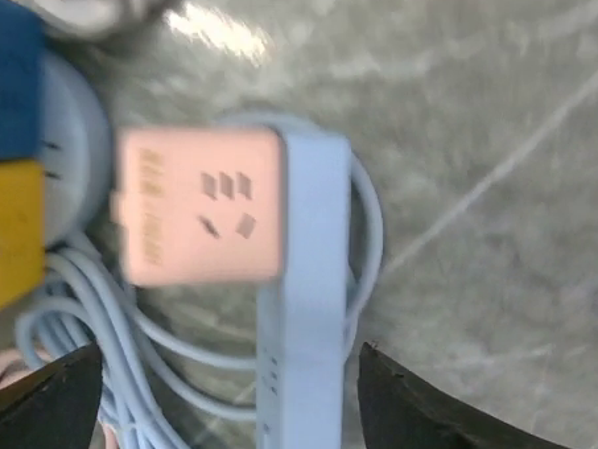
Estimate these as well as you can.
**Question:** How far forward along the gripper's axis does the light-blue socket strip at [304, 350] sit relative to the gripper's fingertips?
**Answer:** 33 mm

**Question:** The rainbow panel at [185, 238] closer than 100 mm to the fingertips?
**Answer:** no rainbow panel in this image

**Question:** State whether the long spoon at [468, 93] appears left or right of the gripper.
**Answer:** no long spoon in this image

